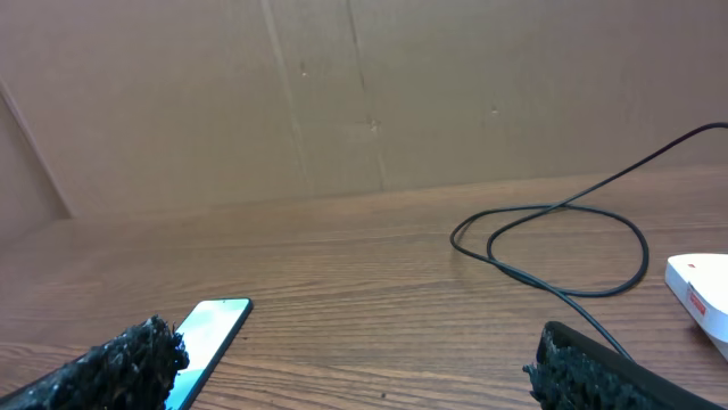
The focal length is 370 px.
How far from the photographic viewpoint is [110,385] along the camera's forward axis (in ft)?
0.227

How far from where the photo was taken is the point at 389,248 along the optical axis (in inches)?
19.23

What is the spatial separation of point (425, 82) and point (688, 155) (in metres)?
0.388

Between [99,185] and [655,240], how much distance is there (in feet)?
3.430

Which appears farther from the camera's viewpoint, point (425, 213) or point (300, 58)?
point (300, 58)

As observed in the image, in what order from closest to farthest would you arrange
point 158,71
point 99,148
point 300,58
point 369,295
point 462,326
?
point 462,326 → point 369,295 → point 300,58 → point 158,71 → point 99,148

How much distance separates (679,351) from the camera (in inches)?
10.79

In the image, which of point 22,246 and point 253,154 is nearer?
point 253,154

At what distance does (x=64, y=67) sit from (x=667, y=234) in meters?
1.043

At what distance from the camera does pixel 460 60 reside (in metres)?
0.544

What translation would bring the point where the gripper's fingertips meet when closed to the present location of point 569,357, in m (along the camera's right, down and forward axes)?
(0.046, -0.001, -0.014)

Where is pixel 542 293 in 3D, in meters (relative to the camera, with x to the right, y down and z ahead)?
(0.177, 0.087, 0.357)

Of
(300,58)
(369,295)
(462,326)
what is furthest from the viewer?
(300,58)

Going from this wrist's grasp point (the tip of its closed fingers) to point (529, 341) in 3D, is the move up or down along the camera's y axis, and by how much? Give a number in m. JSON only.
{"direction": "down", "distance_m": 0.082}

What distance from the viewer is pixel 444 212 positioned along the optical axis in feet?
1.798

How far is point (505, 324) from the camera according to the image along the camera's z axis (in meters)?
0.333

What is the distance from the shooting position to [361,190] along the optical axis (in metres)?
0.683

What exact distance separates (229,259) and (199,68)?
1.167ft

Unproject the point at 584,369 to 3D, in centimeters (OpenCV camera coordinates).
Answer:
(4.6, 3.4, 7.6)

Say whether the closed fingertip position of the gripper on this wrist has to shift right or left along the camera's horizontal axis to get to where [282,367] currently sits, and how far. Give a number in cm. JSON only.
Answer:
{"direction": "left", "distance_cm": 7.2}

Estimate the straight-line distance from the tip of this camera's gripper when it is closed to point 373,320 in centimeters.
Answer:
29.1

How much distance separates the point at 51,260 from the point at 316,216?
1.768ft

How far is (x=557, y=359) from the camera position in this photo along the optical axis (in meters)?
0.086

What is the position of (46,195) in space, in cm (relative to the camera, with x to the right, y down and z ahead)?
(-79.9, -2.1, 92.8)

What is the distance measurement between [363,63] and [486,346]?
0.448 m

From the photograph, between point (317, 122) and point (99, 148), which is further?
point (99, 148)

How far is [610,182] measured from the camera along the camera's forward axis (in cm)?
52.3
